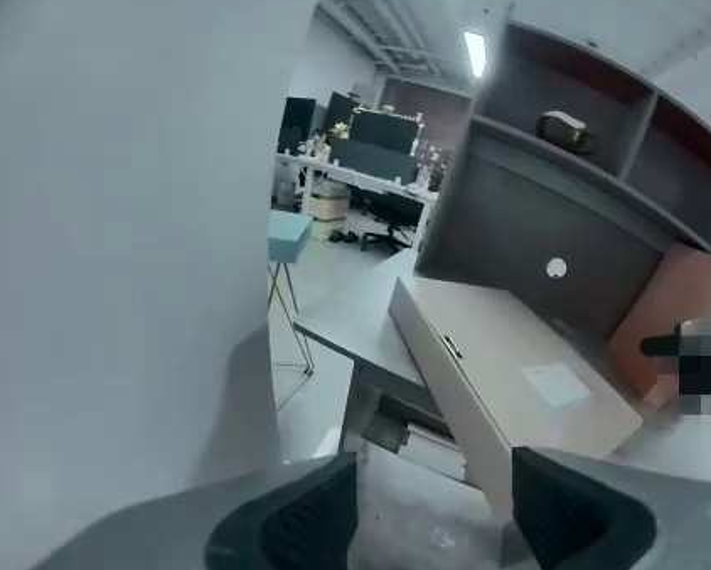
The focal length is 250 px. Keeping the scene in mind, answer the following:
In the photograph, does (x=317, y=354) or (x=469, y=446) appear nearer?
(x=469, y=446)

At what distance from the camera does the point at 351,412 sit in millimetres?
435

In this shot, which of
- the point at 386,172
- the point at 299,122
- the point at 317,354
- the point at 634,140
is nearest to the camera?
the point at 634,140

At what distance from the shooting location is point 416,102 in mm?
4279

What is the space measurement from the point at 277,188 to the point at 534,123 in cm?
384.9

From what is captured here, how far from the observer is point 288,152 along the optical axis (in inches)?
106.88

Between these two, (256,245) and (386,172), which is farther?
(386,172)

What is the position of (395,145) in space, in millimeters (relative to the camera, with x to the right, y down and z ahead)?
(300, -1265, 2211)

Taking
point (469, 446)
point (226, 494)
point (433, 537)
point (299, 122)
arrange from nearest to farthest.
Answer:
point (226, 494) < point (469, 446) < point (433, 537) < point (299, 122)

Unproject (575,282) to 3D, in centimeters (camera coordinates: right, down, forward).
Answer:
(53.7, -2.6, 48.4)

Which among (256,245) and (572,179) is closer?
(256,245)

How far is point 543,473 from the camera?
4.4cm

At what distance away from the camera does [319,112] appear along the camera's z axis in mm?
3894

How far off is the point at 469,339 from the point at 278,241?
1.583 feet

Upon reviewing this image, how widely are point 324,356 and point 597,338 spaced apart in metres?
1.173

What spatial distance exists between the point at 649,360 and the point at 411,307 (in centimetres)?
53.7

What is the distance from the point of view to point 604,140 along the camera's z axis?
368 millimetres

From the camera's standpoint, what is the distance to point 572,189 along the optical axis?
0.433m

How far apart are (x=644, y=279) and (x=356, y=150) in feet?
7.959

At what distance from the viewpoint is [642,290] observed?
38.1 centimetres

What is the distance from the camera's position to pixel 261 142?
29.3cm

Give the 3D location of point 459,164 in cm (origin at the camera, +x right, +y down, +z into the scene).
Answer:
(20.1, -26.0, 48.8)

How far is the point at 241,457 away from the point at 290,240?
0.463 meters
